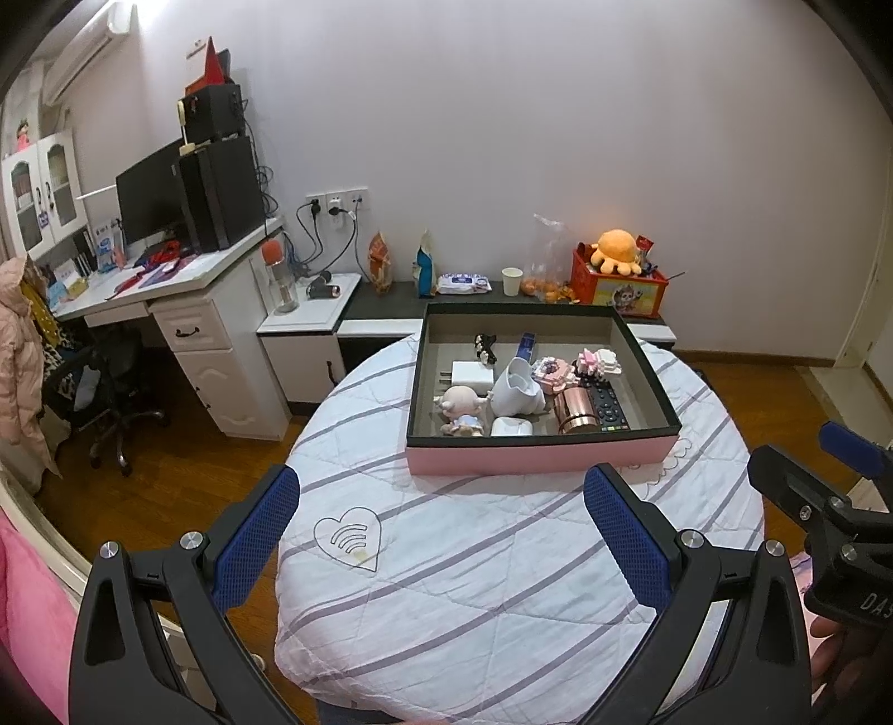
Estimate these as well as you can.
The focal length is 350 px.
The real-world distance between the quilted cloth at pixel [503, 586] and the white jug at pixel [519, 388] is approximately 191 mm.
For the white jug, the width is 56 mm.
